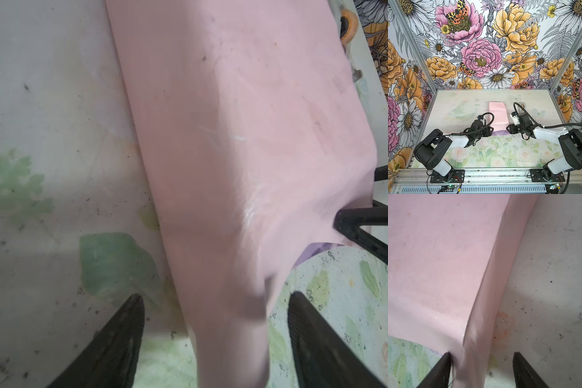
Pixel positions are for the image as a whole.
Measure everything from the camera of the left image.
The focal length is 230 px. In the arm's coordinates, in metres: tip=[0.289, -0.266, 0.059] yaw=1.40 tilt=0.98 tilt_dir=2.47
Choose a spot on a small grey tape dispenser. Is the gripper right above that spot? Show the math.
Small grey tape dispenser: pixel (345, 24)
Where the gripper would land: (215, 309)
Offset right in the picture ~ 0.198 m
Offset up in the picture ~ 0.286 m
Picture right, in the arm's axes = (cos(yaw), sin(yaw)) = (cos(1.40), sin(1.40)) = (0.170, 0.985)
Picture up, in the arm's axes = (-sin(yaw), cos(yaw)) = (-0.985, 0.170)
Move = offset right * picture right + offset up * picture up = 0.198 * (0.170, 0.985) + 0.286 * (-0.985, 0.170) = (-0.248, 0.244) m
Goal = tip + move = (0.289, -0.266) + (-0.248, 0.244) = (0.041, -0.022) m
Distance to move = sqrt((-0.248)**2 + 0.244**2) = 0.348 m
Lined up (within 0.02 m)? 0.348 >= 0.02, so no
